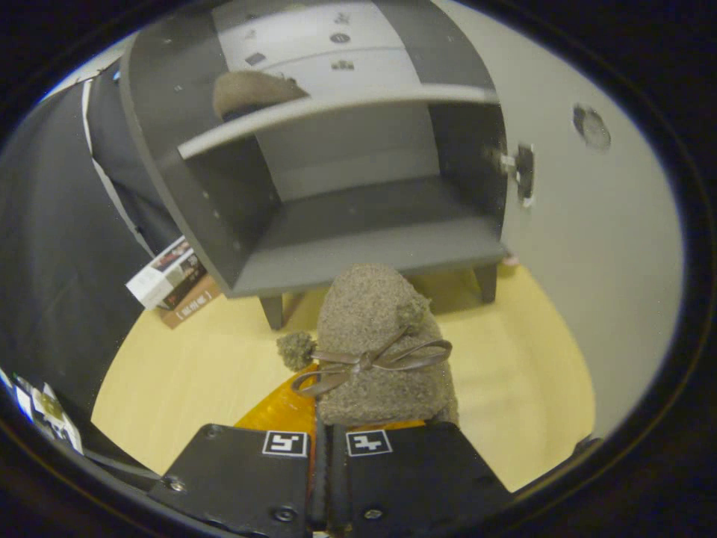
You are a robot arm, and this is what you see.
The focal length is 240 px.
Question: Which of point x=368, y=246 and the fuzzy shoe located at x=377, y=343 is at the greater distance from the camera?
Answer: That would be point x=368, y=246.

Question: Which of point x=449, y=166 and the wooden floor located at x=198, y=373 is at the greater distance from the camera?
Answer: That would be point x=449, y=166.

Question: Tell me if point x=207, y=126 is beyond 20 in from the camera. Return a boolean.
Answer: False

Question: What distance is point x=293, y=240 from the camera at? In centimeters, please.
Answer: It's about 35.7 cm away.

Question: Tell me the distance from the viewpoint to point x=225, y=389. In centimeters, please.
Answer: 28.7 cm, roughly.

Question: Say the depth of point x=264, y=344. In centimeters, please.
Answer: Roughly 37.2 cm from the viewpoint.

